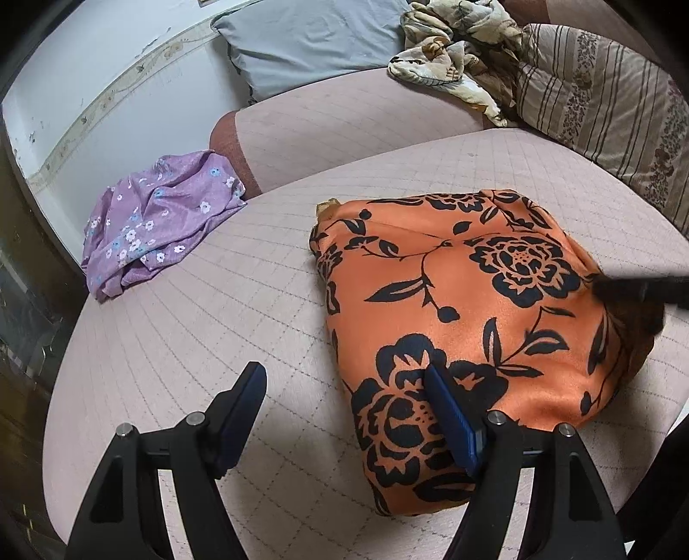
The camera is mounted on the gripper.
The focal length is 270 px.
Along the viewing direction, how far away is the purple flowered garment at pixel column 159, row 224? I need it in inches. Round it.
About 16 in.
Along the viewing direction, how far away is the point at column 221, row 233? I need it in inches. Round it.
About 18 in.
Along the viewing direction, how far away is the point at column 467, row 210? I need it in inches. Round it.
About 9 in.
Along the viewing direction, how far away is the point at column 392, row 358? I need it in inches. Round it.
About 5 in.
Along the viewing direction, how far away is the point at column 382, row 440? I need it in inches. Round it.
About 4 in.
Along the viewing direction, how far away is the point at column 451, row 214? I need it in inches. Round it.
About 9 in.
